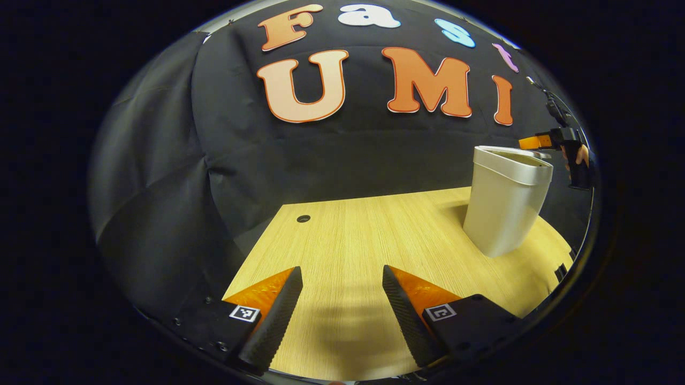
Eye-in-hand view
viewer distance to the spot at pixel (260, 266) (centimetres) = 41.8
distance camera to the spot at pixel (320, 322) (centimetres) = 25.6
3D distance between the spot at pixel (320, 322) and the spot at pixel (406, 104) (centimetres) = 77.5
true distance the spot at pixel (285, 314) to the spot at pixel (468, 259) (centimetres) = 47.1
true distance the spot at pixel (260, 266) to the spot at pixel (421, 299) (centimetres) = 46.7
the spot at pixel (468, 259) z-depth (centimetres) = 34.3
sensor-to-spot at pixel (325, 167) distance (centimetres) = 65.6
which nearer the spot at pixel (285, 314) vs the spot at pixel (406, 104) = spot at pixel (285, 314)
